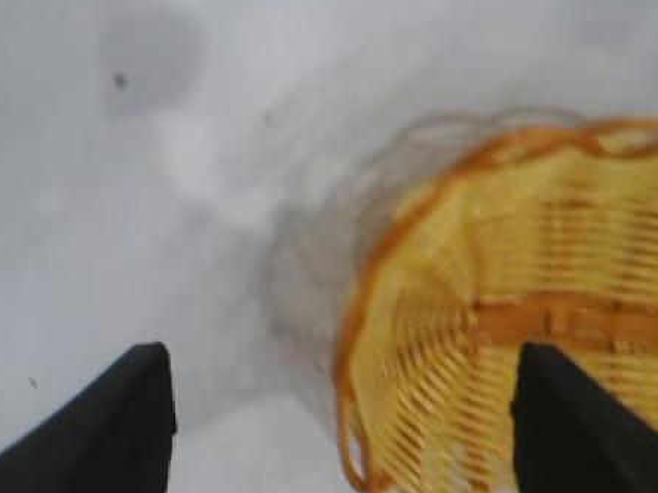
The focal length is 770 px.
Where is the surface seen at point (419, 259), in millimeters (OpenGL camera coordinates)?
(23, -3, -190)

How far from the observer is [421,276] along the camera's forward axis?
19.6 cm

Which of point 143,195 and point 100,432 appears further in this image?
point 143,195

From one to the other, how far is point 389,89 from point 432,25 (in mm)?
21

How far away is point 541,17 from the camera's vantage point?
0.211 meters

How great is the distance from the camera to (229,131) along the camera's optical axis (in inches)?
8.08

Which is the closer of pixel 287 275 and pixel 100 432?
pixel 100 432

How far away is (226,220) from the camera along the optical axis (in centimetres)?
21.2

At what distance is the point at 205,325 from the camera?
0.219 m

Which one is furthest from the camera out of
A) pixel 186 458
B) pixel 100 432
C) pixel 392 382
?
pixel 186 458

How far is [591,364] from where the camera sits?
0.220 m

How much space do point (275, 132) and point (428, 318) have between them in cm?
6.5

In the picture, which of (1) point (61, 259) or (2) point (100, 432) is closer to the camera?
(2) point (100, 432)

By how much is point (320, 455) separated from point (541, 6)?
14.6cm

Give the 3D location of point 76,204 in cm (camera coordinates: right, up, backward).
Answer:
(-6.7, 1.1, -20.5)

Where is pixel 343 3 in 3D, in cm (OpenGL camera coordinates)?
(0.4, 6.4, -20.2)

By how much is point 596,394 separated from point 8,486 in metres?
0.072

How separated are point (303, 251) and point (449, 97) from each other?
0.059 metres

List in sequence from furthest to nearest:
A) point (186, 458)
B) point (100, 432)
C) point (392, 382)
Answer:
point (186, 458)
point (392, 382)
point (100, 432)

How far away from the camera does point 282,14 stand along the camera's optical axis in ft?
0.656

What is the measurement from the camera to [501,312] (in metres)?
0.210

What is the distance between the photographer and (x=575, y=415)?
0.098m

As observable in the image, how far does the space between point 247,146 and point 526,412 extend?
0.380 ft
